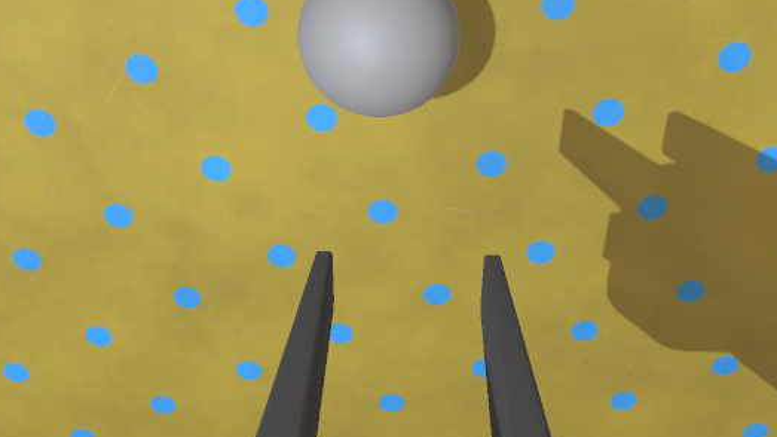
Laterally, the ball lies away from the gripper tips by 9 millimetres left.
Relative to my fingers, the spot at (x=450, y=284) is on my right.
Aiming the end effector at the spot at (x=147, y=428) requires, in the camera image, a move down.
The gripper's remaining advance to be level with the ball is 99 millimetres.
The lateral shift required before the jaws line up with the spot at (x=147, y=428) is 120 millimetres left.
